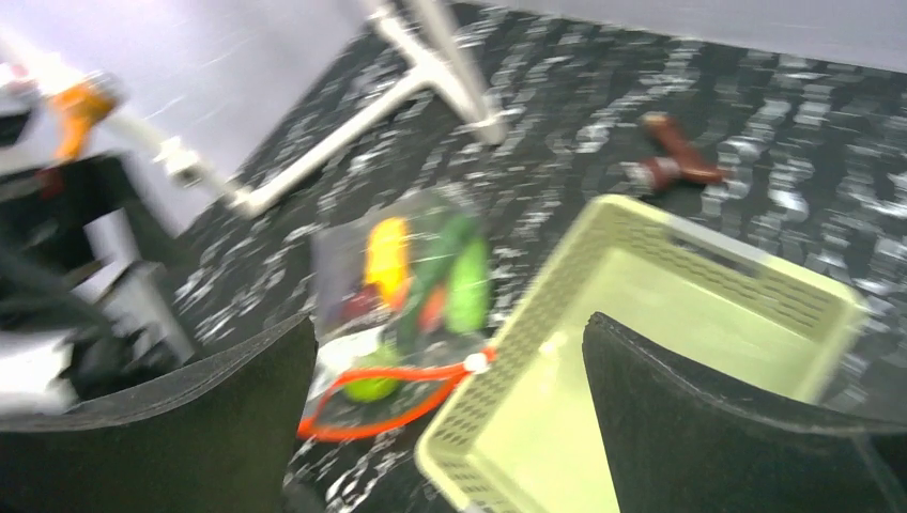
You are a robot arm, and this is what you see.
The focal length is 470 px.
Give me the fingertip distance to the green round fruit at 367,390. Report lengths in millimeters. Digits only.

355

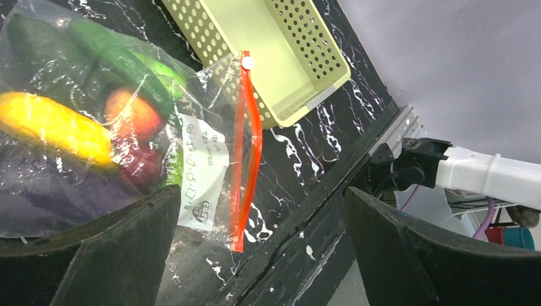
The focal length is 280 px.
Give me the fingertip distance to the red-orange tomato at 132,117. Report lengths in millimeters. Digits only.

197

